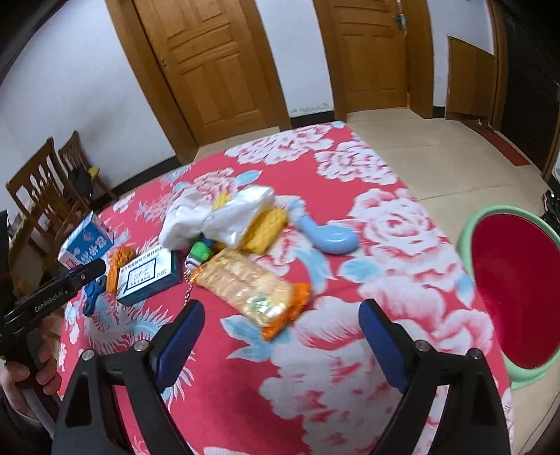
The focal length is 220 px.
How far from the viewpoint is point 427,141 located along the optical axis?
1.14 metres

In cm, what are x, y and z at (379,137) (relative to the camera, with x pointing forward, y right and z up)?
(126.3, 69.4, 74.9)

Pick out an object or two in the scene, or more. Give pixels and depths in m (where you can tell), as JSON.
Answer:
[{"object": "red basin", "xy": [515, 298]}, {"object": "crinkly snack packet", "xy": [252, 291], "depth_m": 0.151}]

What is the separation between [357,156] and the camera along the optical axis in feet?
0.85

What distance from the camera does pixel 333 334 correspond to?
0.14 meters

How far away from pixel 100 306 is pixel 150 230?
0.446 feet

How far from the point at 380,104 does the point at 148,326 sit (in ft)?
7.23

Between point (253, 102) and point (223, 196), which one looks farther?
point (253, 102)

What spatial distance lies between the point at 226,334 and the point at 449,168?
1430 mm

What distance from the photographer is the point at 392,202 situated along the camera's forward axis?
0.645 ft

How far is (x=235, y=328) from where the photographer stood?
159 mm

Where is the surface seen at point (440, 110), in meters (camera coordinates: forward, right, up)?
(1.287, 1.481, 1.237)

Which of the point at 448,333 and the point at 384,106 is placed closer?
the point at 448,333

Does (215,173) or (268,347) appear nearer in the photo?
(268,347)

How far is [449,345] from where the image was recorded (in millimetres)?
105

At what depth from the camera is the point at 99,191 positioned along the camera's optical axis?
1.62 meters

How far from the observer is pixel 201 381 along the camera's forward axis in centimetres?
13.6

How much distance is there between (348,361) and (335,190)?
0.17m
